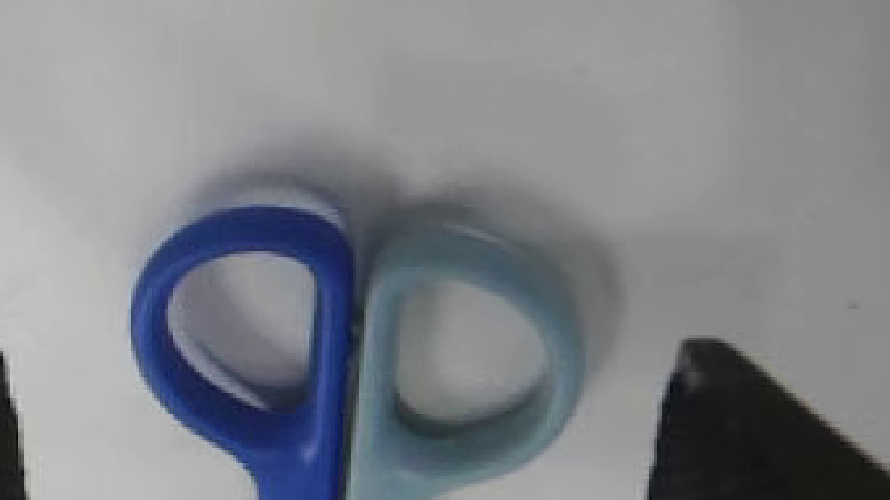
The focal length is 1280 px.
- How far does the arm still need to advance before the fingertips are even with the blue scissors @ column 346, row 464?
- It's 1.1 inches.
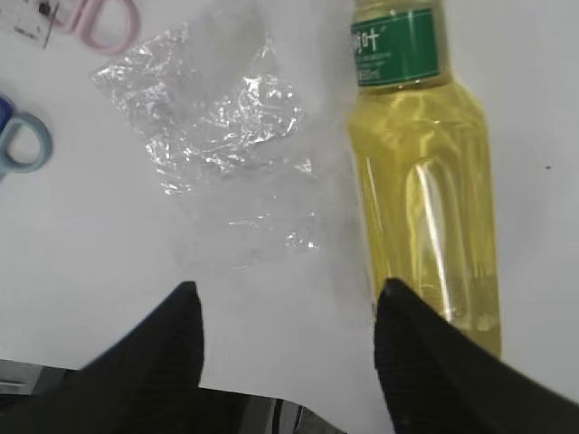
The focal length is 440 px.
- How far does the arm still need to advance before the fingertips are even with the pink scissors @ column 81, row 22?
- It's 5.9 inches.
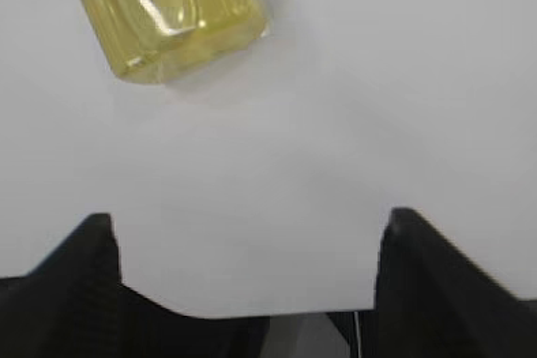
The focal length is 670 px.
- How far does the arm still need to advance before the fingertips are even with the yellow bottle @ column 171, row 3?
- It's 5.3 inches.
